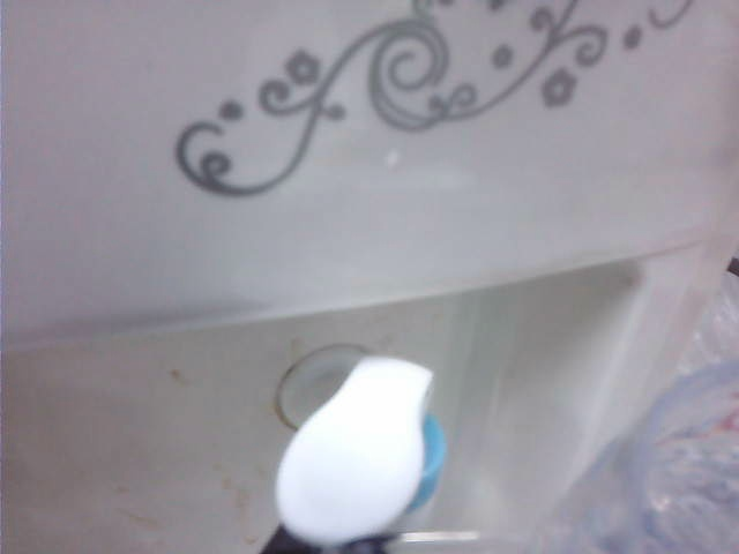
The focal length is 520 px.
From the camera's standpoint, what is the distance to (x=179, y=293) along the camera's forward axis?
0.080 meters

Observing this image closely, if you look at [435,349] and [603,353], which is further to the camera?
[435,349]

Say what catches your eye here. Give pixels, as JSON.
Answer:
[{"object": "cold water outlet", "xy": [430, 463]}, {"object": "plastic mug", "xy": [693, 463]}]

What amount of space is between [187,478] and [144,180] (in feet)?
0.357

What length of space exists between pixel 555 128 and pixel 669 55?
2.4cm

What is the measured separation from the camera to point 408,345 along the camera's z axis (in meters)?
0.156

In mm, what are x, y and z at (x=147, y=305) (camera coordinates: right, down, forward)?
(-35, 4, 80)

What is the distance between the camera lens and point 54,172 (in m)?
0.068

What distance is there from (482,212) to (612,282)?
50 mm

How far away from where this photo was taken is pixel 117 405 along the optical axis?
0.131 metres

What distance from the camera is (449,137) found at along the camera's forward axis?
86 mm

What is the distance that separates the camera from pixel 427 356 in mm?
161

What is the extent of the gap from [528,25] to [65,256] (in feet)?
0.250

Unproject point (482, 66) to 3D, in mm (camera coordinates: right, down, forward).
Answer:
(16, -33, 82)

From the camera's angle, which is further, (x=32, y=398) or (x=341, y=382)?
(x=341, y=382)

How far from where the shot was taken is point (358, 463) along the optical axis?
0.078 meters

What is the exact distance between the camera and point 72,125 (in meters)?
0.066

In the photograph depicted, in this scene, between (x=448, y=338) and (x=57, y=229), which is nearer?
(x=57, y=229)
